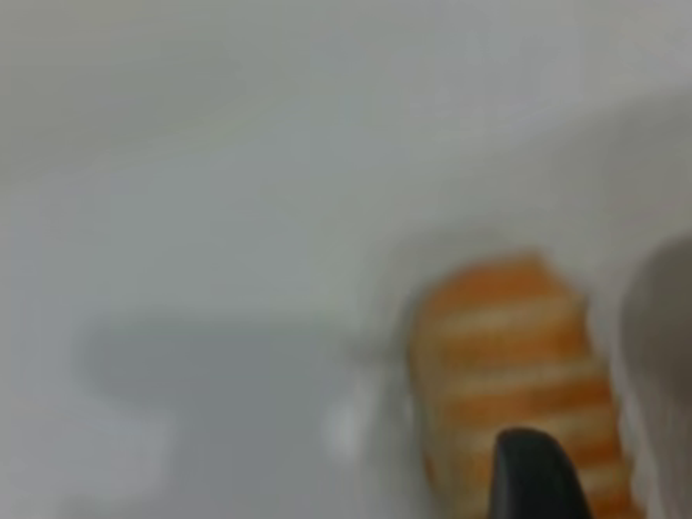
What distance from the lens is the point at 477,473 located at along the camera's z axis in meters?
0.304

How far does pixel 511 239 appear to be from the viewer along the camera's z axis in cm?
36.4

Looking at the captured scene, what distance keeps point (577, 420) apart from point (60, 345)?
0.181 metres

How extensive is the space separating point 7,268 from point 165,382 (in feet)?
0.237

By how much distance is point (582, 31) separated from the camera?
0.390 metres

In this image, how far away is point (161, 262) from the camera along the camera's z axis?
35.2 cm

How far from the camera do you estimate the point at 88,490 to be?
32.9 cm

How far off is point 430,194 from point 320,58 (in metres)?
0.070

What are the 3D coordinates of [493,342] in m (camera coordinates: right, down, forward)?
(0.048, 0.027, 0.313)

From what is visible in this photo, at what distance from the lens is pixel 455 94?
1.243ft

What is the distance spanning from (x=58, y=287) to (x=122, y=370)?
0.039 m

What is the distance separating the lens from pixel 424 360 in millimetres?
321

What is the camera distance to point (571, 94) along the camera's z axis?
38.2 cm

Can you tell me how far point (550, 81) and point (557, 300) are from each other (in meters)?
0.101

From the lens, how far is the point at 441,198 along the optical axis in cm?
36.7

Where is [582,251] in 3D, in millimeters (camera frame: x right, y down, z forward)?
(89, -3, 364)

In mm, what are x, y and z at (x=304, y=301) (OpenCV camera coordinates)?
(-15, 16, 352)

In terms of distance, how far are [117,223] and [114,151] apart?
0.029 m
